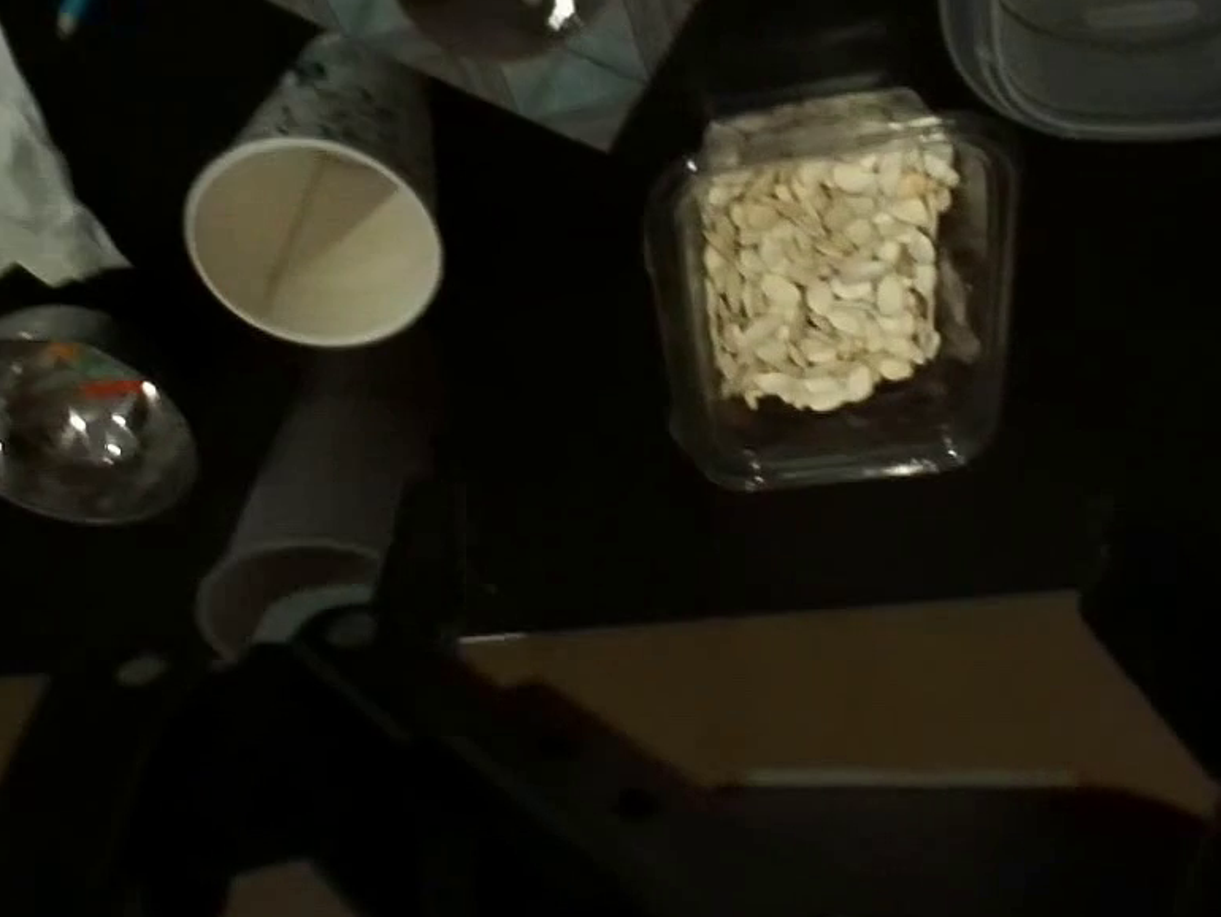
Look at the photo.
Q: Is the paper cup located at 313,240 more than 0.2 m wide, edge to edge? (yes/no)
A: no
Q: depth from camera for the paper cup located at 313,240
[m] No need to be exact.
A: Roughly 0.47 m from the viewpoint.
